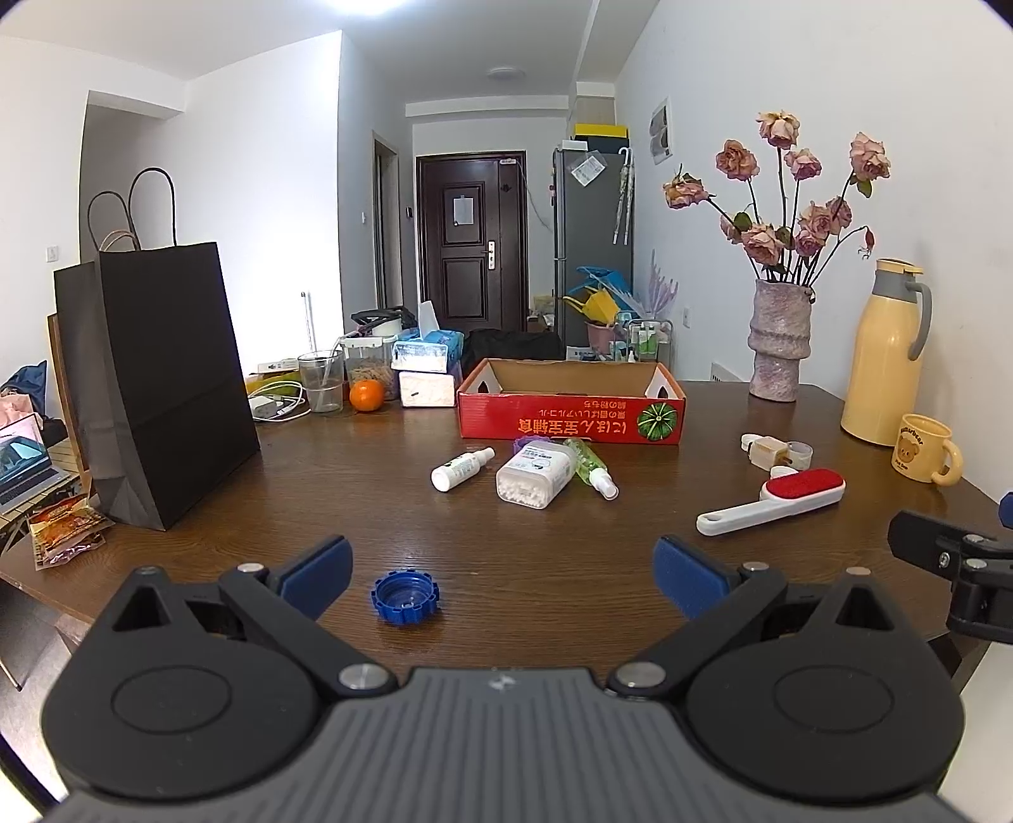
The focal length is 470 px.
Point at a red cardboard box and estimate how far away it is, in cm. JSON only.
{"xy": [508, 398], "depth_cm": 67.1}
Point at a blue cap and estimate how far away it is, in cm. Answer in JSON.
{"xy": [406, 596], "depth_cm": 36.9}
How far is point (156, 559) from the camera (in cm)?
39.5
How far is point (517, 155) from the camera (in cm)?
446.2
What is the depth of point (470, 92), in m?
3.89
